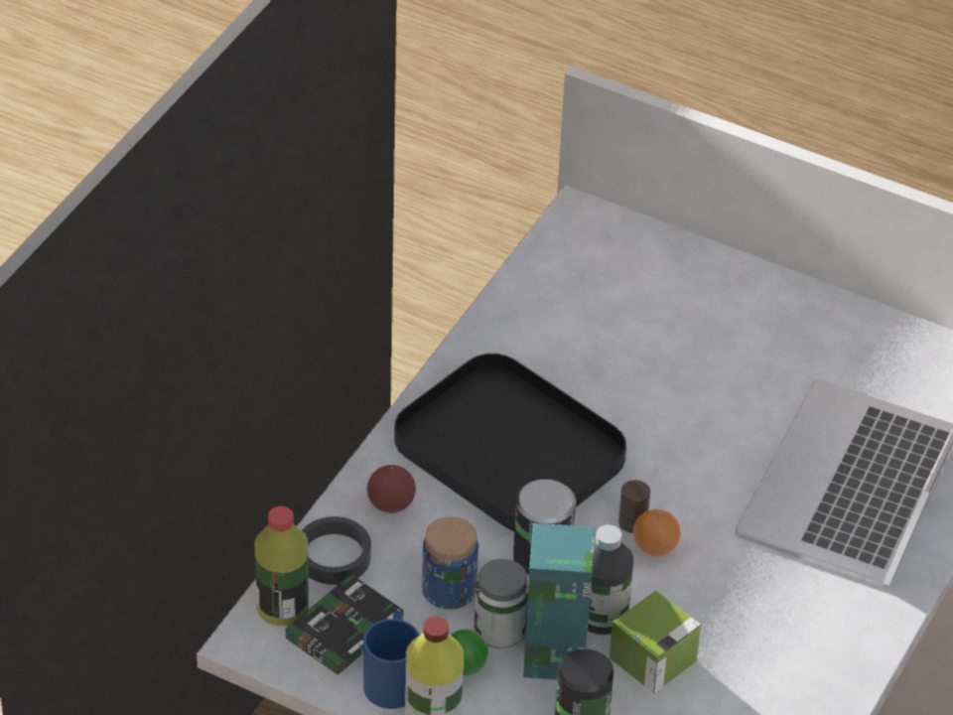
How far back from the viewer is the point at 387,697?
3.84 metres

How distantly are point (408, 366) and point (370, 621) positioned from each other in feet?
5.45

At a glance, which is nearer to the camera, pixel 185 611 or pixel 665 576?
pixel 665 576

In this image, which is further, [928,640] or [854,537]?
[928,640]

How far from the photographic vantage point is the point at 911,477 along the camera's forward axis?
13.578ft

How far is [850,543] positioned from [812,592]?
89 millimetres

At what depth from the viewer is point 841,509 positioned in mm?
4093

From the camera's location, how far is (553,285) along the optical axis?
439.2 cm

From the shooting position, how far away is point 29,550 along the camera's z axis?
13.312 ft

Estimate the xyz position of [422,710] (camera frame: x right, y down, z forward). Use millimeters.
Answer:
(-64, 418, 3789)

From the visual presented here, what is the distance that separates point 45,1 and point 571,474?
97.13 inches

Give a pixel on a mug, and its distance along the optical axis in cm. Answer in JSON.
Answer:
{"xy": [387, 660], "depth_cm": 379.9}

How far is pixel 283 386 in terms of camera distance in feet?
15.21

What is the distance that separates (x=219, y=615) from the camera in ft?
15.52

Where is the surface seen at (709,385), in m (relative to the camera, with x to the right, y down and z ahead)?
(0.310, 0.038, 4.263)

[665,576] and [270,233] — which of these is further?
[270,233]

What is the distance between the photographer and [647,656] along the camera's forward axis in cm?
385.4

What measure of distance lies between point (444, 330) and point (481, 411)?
1421 mm
